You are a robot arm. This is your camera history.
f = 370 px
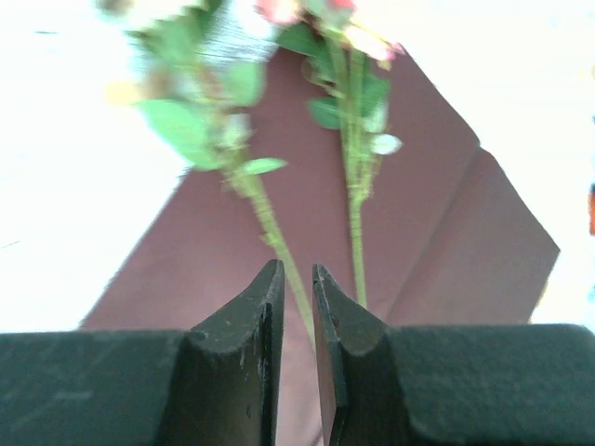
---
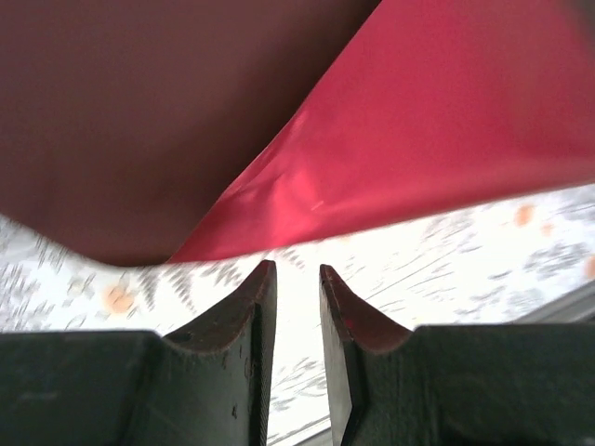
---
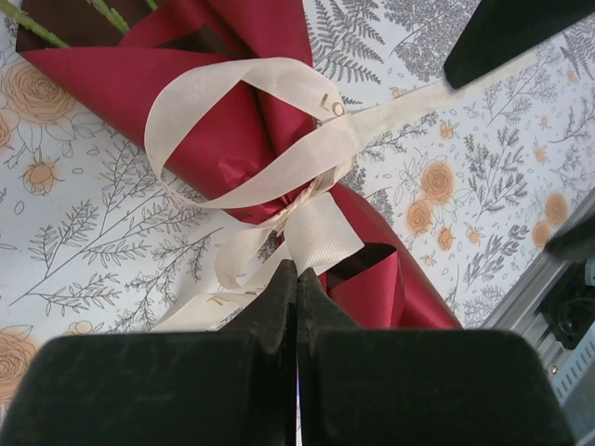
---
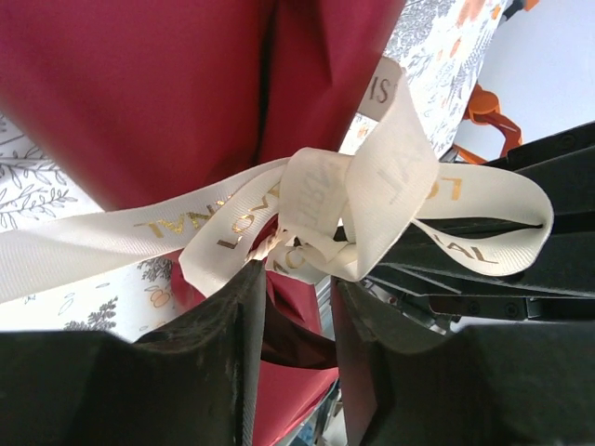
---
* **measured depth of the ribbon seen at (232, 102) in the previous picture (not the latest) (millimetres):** 231
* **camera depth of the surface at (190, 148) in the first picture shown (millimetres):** 260
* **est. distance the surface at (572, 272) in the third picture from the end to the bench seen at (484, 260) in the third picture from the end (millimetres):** 138
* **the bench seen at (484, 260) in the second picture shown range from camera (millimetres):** 315
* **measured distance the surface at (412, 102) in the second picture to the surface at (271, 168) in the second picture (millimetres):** 100
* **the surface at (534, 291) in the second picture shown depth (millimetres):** 352
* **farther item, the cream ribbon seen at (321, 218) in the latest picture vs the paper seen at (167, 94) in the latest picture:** cream ribbon
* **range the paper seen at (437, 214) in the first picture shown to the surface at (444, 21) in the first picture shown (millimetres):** 207
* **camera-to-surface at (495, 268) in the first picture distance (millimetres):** 483
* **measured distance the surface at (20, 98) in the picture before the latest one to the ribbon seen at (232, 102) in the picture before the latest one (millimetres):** 131
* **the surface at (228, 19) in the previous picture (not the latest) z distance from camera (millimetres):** 218
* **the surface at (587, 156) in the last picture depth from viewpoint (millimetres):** 116
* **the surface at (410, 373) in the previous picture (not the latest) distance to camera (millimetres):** 31
